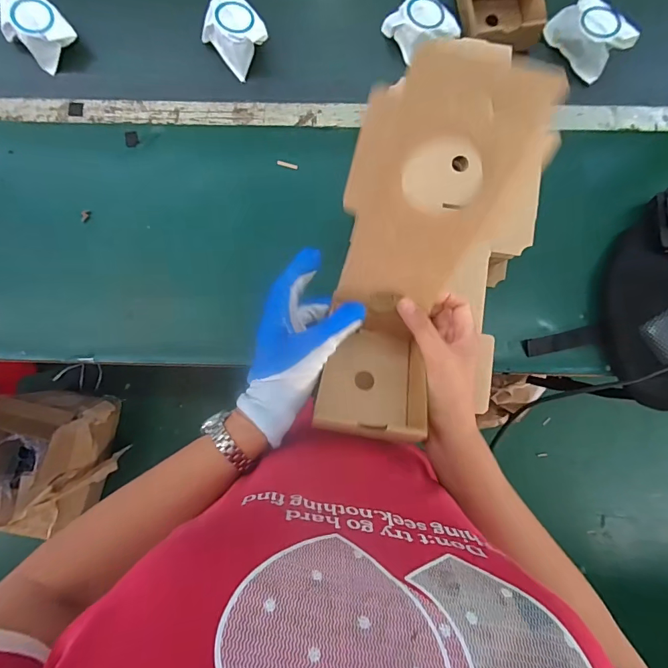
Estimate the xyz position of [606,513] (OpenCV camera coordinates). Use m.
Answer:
(0.832, 0.549, 1.296)

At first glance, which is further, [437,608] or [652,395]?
[652,395]

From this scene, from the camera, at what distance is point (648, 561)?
4.198ft

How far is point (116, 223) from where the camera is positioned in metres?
0.571

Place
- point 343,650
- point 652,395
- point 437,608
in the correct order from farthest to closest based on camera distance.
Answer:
point 652,395, point 437,608, point 343,650

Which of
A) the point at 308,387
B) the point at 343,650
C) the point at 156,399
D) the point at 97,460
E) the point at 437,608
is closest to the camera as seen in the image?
the point at 343,650

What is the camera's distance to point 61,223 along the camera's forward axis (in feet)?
1.842

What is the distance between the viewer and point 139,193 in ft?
1.880

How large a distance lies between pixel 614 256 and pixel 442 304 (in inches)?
12.67

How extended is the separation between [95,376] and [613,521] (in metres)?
1.670

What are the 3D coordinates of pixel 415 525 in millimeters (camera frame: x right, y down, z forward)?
(52, 121, 265)

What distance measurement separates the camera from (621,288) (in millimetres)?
559

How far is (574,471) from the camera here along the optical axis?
1.292 metres

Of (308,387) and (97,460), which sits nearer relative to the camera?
(308,387)

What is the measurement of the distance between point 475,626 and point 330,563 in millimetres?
72

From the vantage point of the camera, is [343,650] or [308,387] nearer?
[343,650]

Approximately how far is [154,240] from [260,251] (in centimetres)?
15.4

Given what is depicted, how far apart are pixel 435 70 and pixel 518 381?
1.127m

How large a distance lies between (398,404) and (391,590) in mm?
203

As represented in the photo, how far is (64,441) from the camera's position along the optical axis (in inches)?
40.53

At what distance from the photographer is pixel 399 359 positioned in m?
0.425

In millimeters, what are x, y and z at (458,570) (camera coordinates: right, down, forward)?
(66, 127, 225)

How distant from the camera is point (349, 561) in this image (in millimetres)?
219
